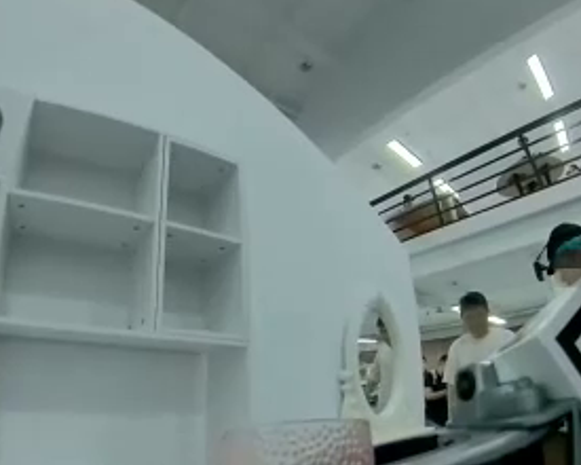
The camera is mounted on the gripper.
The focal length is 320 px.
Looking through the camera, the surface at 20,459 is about 19.1 inches away.
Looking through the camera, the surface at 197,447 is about 33.9 inches away.
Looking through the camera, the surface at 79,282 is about 31.6 inches away.
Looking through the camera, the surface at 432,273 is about 167.1 inches away.
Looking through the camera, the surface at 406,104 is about 193.8 inches away.
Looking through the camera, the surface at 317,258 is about 64.2 inches away.
